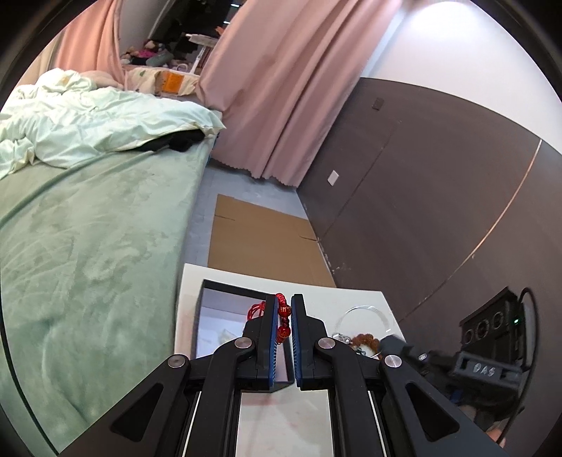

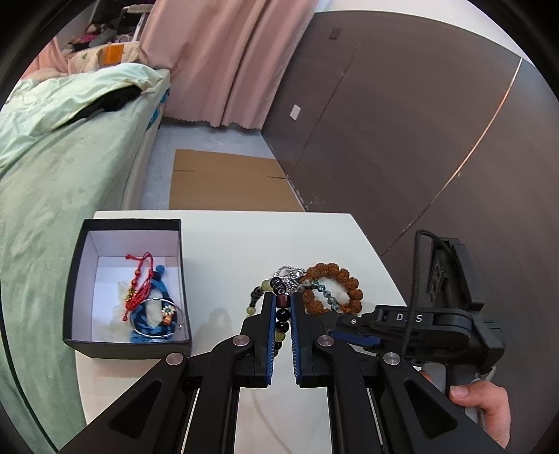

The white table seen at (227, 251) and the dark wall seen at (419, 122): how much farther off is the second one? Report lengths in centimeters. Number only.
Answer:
27.7
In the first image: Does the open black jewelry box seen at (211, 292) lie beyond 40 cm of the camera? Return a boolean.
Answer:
False
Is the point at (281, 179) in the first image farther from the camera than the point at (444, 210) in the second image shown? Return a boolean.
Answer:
True
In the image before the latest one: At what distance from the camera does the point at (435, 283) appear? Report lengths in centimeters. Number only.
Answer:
64.2
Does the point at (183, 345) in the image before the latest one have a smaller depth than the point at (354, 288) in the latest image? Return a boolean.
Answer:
True
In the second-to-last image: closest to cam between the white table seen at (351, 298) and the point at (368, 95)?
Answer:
white table seen at (351, 298)
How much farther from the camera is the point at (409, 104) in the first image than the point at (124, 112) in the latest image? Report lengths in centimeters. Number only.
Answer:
43.7
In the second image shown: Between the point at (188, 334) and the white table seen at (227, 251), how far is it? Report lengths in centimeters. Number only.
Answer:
13.8
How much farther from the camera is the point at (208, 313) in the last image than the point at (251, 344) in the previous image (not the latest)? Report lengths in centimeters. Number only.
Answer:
12.0
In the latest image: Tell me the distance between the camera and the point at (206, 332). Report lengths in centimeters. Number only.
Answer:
18.5
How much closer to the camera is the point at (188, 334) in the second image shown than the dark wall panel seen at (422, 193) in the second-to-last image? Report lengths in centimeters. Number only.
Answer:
63.8
